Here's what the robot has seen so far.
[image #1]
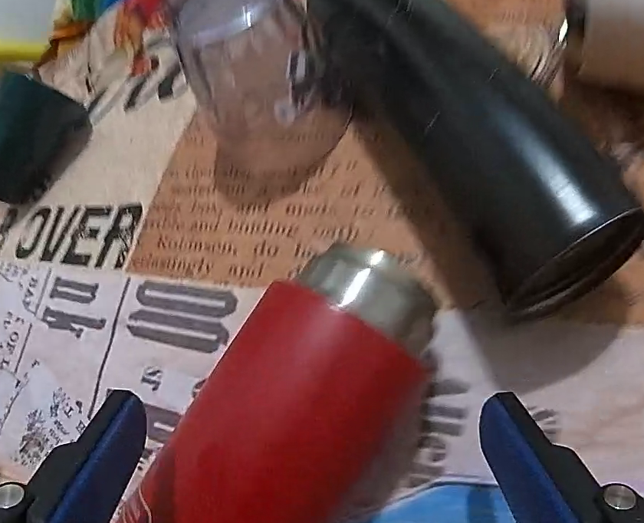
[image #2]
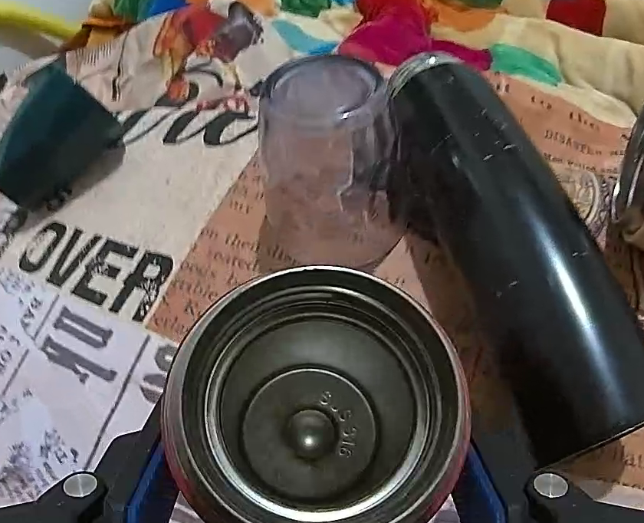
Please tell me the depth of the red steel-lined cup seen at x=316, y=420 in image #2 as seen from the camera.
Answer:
88 millimetres.
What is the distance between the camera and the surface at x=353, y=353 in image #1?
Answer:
122 millimetres.
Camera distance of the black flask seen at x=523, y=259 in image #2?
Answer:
160 millimetres.
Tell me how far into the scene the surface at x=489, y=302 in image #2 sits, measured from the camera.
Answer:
169 millimetres.
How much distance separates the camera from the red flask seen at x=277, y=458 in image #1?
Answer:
114 millimetres.
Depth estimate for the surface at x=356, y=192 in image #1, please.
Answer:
214 millimetres.
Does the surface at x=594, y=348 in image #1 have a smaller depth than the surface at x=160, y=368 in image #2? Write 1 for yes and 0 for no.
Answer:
1
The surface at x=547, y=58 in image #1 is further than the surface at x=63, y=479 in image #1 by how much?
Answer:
144 millimetres.
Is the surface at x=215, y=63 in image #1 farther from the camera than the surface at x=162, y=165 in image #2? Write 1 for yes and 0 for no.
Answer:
0
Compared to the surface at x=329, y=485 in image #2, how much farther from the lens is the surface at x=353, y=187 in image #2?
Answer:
119 millimetres.
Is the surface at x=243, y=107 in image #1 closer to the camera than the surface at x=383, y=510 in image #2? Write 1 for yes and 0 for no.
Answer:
0
